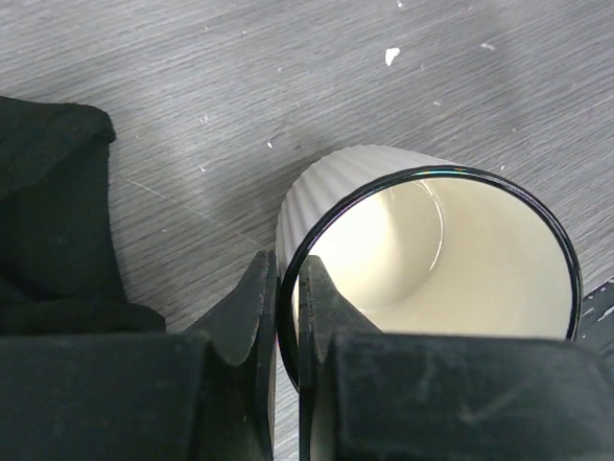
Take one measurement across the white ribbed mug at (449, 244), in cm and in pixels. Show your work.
True span ≈ 8.0 cm
Edge pixels: (280, 273), (561, 225)
Apparent span = √((561 − 280)² + (273 − 225)²) = 285 px
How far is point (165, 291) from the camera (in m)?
0.208
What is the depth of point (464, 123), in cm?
25.6
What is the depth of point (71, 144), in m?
0.159
